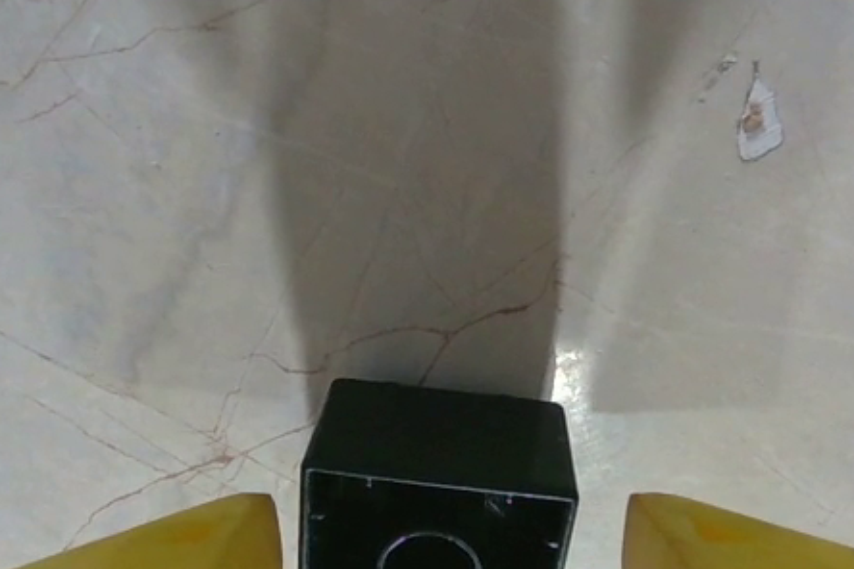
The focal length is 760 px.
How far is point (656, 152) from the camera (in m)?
0.094
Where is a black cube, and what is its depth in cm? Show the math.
Position in the image: (439, 552)
Edge pixels: (300, 518), (566, 547)
Apparent span = √((566 - 300)² + (547 - 518)²) = 268 px
Actual span ≈ 3.1 cm
Distance from the camera = focal length · actual span / apparent span = 760 · 3.1 / 268 = 8.8 cm
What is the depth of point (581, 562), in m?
0.118
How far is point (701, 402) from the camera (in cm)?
10.6
